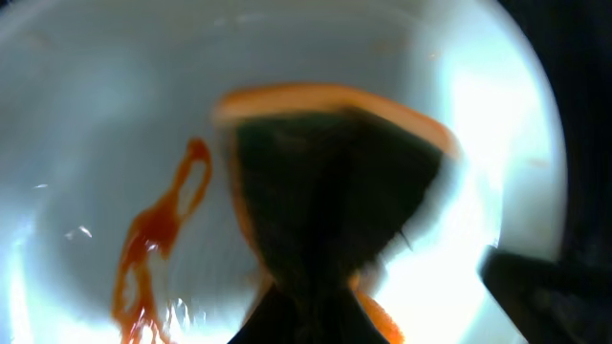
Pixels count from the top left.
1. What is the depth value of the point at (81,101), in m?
0.083 m
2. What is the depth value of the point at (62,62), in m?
0.078 m
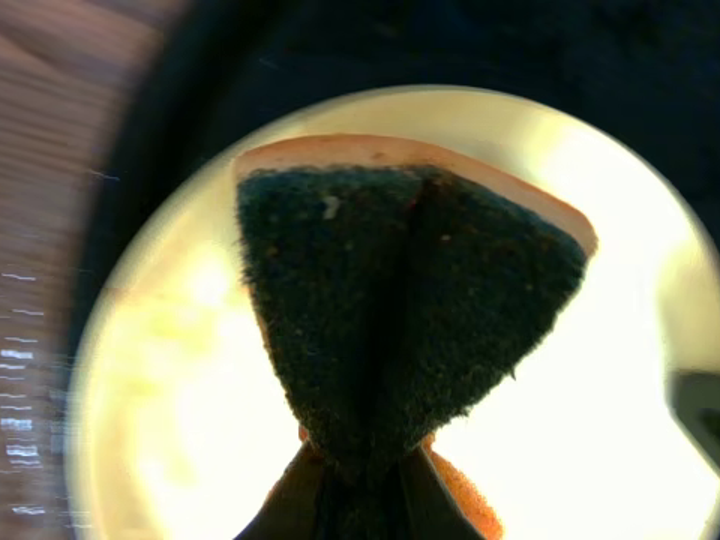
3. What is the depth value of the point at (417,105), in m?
0.132 m
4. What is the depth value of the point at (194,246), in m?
0.132 m
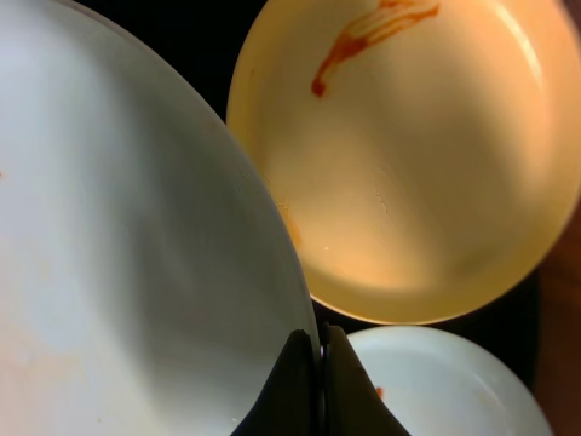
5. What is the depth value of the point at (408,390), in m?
0.212 m
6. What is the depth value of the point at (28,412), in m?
0.133 m
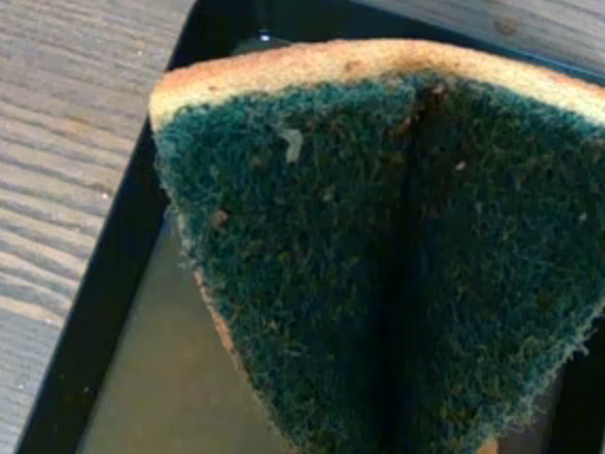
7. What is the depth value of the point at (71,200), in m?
0.295 m
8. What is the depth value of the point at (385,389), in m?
0.075 m
